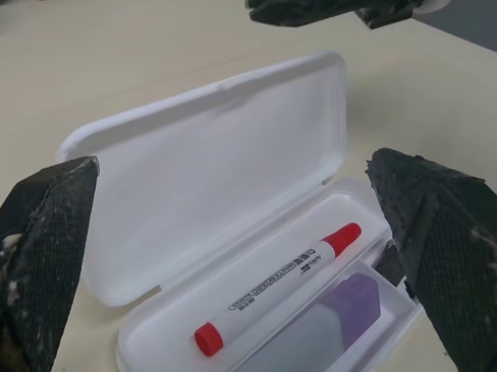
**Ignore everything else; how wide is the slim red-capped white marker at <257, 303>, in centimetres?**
1.4 cm

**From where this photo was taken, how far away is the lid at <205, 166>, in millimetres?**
225 mm

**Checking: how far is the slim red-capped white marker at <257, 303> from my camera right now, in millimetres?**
223 mm

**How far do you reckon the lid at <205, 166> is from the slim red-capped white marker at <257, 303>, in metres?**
0.082 m

